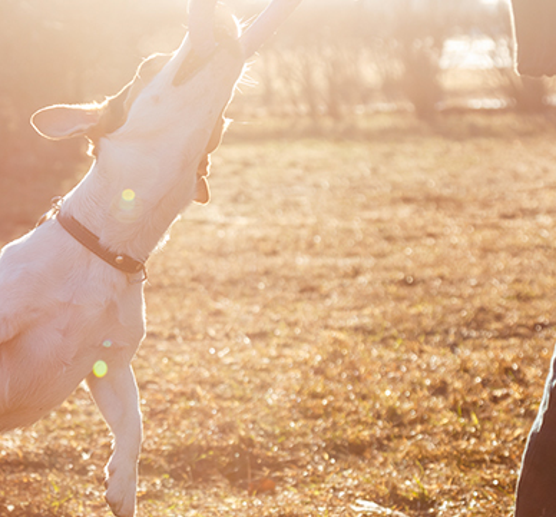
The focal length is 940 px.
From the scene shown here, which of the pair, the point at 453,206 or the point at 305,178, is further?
the point at 305,178

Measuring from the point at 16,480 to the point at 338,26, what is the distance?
15.6 m

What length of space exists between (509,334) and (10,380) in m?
3.56

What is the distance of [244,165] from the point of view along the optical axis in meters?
13.0

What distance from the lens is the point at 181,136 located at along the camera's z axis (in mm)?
2654

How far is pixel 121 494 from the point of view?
8.78 ft

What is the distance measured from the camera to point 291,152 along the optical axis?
1423 cm

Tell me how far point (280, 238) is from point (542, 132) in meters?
9.01

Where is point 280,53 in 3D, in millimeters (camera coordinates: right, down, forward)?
(38, -3966, 18187)

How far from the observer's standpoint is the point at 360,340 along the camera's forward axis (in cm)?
543

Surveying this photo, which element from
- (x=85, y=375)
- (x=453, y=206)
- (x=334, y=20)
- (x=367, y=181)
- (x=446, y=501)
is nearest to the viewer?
(x=85, y=375)

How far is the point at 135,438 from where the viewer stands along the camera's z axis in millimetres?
2782

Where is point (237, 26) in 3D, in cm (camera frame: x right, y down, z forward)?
(-12, -68, 272)

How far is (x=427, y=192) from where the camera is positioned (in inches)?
412

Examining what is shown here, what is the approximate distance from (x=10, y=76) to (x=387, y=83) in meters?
9.41

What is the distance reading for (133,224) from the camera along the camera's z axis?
105 inches

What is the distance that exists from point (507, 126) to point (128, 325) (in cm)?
1492

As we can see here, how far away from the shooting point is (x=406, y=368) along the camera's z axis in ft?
16.0

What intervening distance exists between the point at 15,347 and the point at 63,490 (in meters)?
1.17

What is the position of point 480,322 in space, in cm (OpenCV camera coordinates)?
(121, 39, 571)

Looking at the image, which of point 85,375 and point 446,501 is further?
point 446,501

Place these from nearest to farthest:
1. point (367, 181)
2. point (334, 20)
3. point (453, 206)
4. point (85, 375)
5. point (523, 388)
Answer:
1. point (85, 375)
2. point (523, 388)
3. point (453, 206)
4. point (367, 181)
5. point (334, 20)

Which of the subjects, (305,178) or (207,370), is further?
(305,178)
